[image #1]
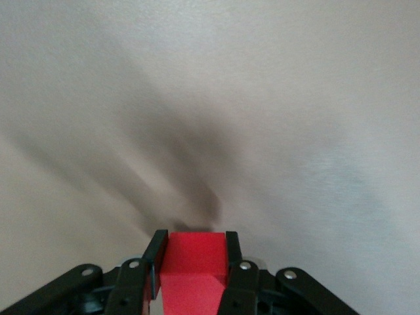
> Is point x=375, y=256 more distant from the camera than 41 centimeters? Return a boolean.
false
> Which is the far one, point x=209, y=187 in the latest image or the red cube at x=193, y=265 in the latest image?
point x=209, y=187 in the latest image
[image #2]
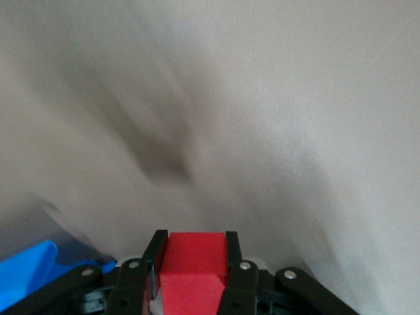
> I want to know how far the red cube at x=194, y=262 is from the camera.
~13.1 centimeters
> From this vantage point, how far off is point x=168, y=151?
~22.4 centimeters
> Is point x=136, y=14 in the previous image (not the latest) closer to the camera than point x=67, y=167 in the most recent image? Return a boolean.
true
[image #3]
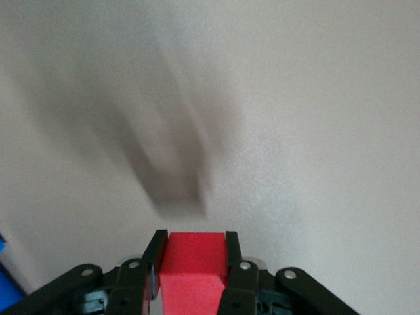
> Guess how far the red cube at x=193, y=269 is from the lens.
~12.7 centimeters
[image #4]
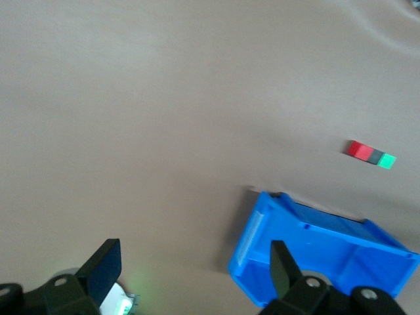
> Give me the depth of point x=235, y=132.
~60.2 centimeters
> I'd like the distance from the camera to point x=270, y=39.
~54.4 centimeters
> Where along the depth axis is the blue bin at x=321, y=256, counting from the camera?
~71.8 centimeters
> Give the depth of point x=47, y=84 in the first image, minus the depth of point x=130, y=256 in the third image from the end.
-10.5 centimeters
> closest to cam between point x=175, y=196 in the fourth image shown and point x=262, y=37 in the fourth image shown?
point x=262, y=37 in the fourth image shown
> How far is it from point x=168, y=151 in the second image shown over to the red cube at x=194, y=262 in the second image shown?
~11.5 centimeters
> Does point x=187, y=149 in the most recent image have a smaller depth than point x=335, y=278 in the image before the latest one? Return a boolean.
false
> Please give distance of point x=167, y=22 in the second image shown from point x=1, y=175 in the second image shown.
~19.5 centimeters
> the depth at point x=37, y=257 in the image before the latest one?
~22.3 centimeters
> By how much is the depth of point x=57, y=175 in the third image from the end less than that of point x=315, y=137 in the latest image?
38.5 centimeters
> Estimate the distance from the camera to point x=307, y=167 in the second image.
~23.1 centimeters
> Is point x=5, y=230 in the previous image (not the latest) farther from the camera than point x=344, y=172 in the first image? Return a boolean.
true
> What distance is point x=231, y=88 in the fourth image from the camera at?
~57.1 centimeters
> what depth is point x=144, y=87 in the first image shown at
~15.2 centimeters
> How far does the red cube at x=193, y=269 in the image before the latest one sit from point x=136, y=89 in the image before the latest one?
~12.3 centimeters
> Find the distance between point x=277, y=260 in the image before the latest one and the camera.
~23.3 centimeters
